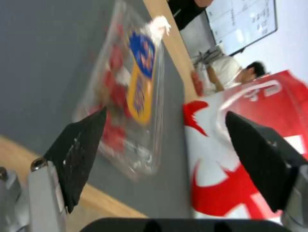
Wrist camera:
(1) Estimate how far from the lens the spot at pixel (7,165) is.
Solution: 0.120 meters
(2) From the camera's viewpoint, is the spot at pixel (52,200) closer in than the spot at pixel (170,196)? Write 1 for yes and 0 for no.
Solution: 1
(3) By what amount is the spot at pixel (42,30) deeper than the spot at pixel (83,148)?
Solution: 0.076 meters
